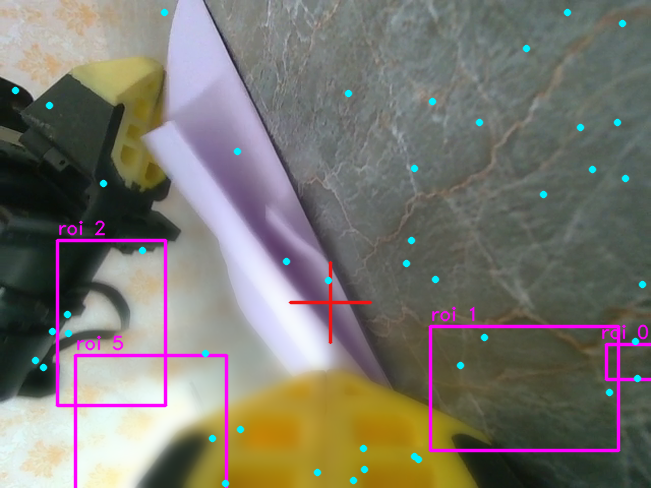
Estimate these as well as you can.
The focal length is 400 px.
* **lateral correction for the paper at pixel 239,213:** Left: 2.8 cm
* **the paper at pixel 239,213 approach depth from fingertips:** 4.6 cm
